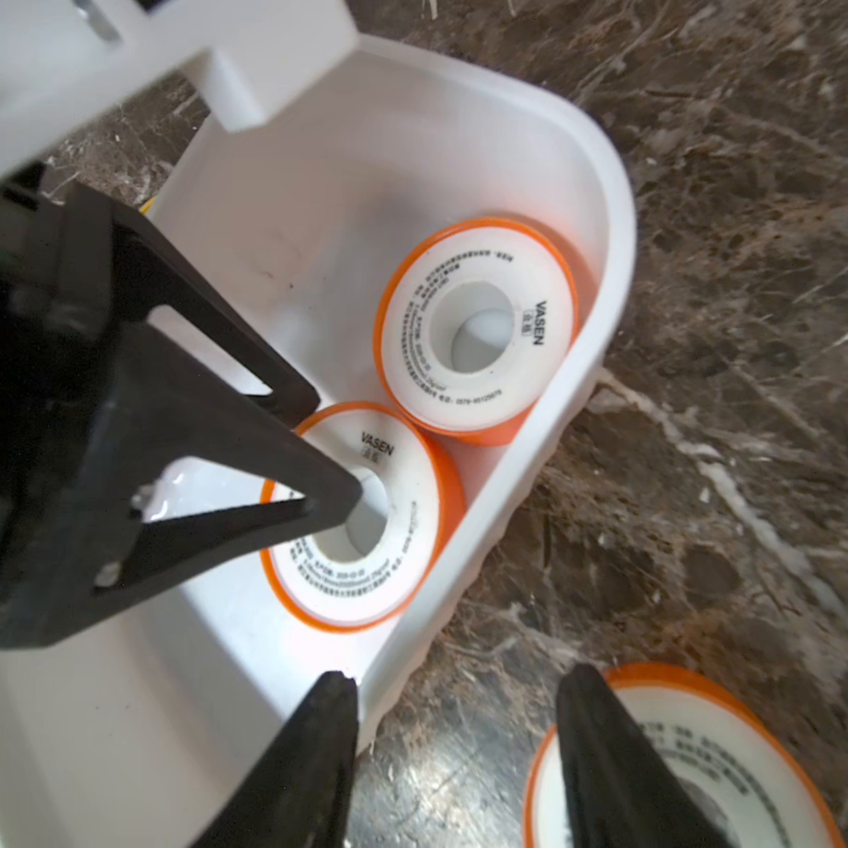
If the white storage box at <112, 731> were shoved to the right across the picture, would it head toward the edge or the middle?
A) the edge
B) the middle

B

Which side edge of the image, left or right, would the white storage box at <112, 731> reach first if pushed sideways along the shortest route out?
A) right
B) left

B

